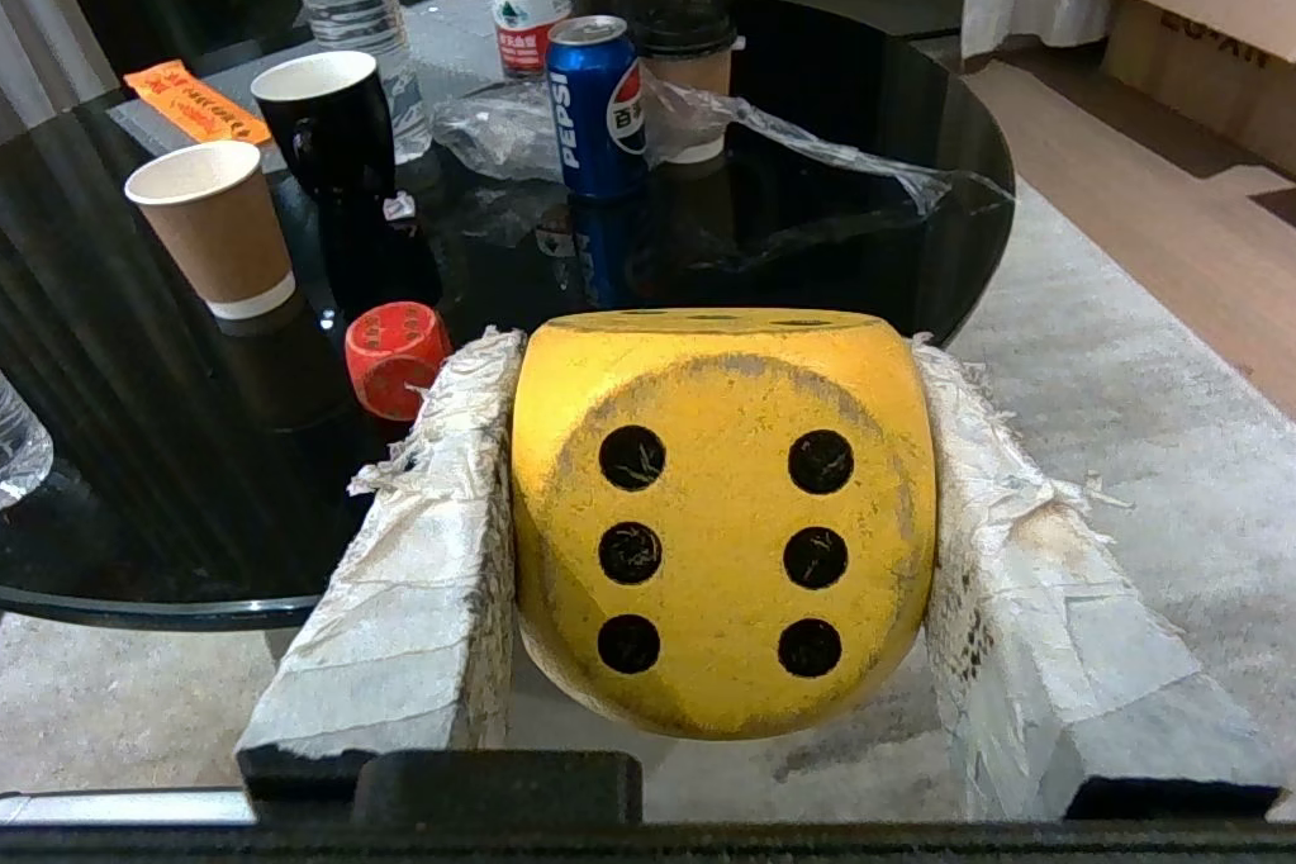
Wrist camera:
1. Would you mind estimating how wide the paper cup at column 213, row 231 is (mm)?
69mm
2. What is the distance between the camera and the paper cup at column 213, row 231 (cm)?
50cm
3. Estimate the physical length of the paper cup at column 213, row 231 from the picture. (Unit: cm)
11cm
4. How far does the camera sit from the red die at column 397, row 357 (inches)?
17in
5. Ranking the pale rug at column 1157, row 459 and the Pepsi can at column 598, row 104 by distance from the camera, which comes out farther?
the pale rug
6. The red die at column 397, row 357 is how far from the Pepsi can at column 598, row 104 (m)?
0.26m
